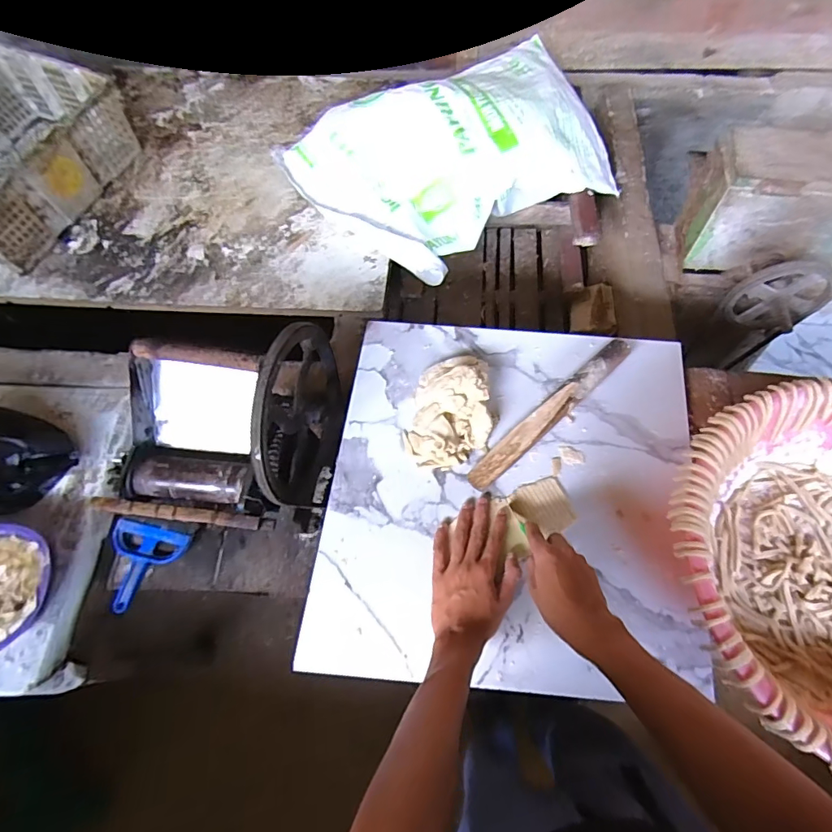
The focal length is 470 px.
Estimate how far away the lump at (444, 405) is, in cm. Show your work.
Edges: (449, 357), (449, 468)
Physical span ≈ 15.7 cm
Span in pixels = 468 − 357 = 111 px
Depth = focal length × physical span / span in pixels = 470 × 15.7 / 111 = 66.5 cm
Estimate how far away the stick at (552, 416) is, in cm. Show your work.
Edges: (471, 485), (627, 340)
Physical span ≈ 30.3 cm
Span in pixels = √((627 − 471)² + (485 − 340)²) = 213 px
Depth = focal length × physical span / span in pixels = 470 × 30.3 / 213 = 66.9 cm
